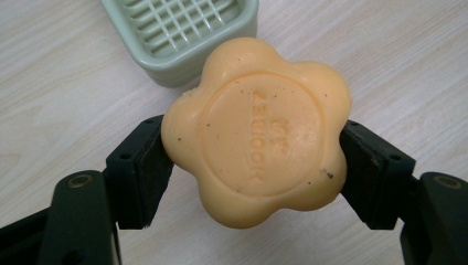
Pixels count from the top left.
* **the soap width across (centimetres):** 6
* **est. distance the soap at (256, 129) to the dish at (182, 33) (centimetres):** 11
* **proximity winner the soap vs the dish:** soap
